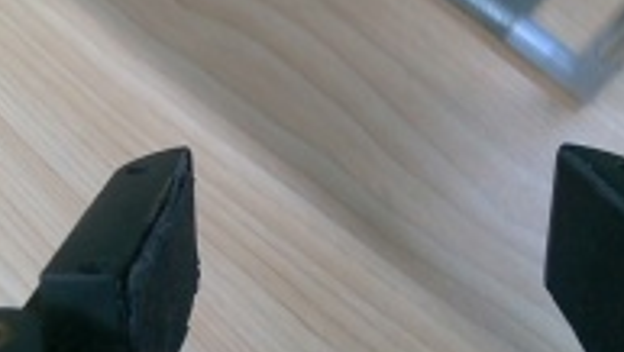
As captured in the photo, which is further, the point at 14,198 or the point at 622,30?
the point at 14,198

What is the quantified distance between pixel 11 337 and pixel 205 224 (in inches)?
6.09

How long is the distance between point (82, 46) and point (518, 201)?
0.504 ft

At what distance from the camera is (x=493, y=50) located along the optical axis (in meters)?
0.239

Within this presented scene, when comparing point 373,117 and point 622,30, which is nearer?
point 622,30

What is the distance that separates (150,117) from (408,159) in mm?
86

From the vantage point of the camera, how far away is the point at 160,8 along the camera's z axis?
0.789 feet

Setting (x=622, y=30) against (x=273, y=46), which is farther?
(x=273, y=46)

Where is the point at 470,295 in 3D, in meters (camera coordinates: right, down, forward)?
(0.049, 0.037, 0.217)

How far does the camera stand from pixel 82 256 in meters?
0.073

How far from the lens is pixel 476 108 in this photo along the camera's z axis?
233 mm

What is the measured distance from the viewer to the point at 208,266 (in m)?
0.218

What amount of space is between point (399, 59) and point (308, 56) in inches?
1.21

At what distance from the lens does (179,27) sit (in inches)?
9.41

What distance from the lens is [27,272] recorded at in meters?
0.217

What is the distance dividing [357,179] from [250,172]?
3.4 centimetres

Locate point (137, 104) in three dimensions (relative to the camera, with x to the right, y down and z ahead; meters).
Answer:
(-0.058, -0.024, 0.232)

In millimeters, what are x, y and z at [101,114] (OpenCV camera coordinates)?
(-69, -20, 231)

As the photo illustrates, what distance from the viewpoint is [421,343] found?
214mm

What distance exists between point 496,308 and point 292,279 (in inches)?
2.48

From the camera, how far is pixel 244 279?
0.218 meters
